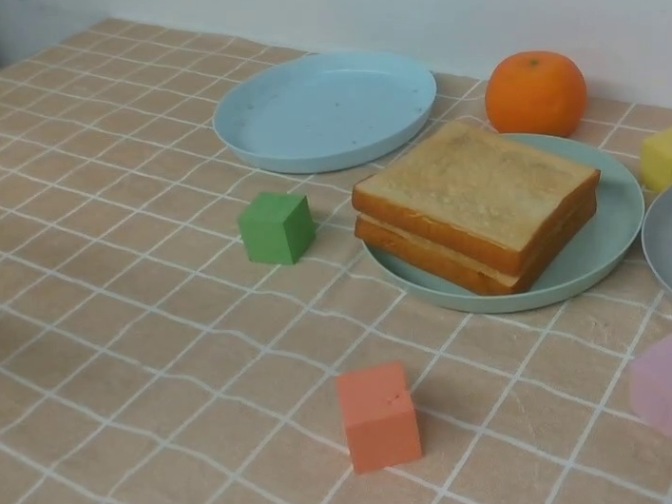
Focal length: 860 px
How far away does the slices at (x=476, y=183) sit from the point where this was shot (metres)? Close to 0.527 m.
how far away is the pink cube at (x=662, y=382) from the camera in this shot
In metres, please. I'd say 0.397 m.
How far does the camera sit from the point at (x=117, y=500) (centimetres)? It's 44.9 cm away.
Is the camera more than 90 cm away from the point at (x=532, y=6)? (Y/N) N
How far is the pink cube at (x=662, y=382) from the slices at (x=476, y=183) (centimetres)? Close to 18.0 cm.
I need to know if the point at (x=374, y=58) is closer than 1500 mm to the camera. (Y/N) Y
